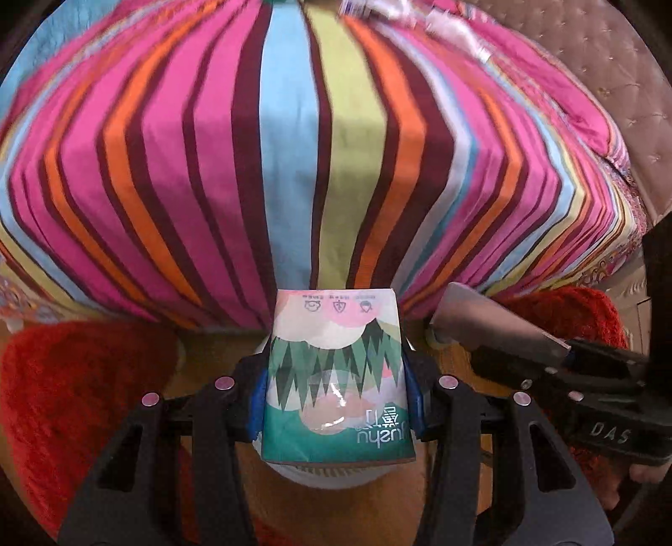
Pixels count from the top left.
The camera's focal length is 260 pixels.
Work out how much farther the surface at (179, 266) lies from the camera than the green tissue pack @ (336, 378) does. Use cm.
about 9.8 cm
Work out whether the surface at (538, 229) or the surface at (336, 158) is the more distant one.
the surface at (538, 229)
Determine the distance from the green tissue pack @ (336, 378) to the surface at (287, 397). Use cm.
about 1.8 cm
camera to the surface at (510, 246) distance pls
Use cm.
about 23.7 cm
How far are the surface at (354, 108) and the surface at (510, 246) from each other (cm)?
about 22.5 cm
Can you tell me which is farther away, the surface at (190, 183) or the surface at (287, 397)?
the surface at (190, 183)
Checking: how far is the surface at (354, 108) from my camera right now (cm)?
about 11.8 cm
